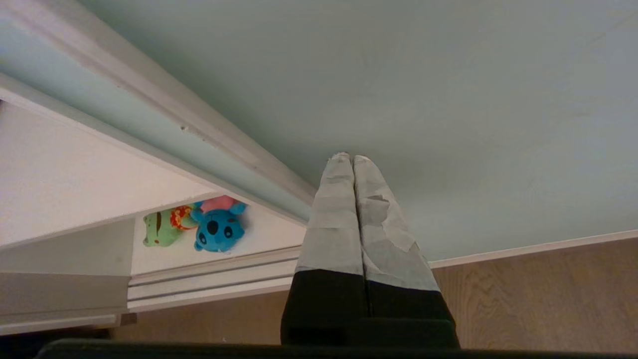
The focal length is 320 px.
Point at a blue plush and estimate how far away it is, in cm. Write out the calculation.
Position in the image: (220, 231)
Opposite edges: (197, 229), (243, 229)
Size in the image = 243 − 197 = 46 px
Real size ≈ 12.0 cm
Depth = focal length × real size ÷ size in the image = 320 × 12.0 ÷ 46 = 83.5 cm
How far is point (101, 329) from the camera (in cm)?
105.4
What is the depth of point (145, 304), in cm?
96.4
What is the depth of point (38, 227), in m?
0.49
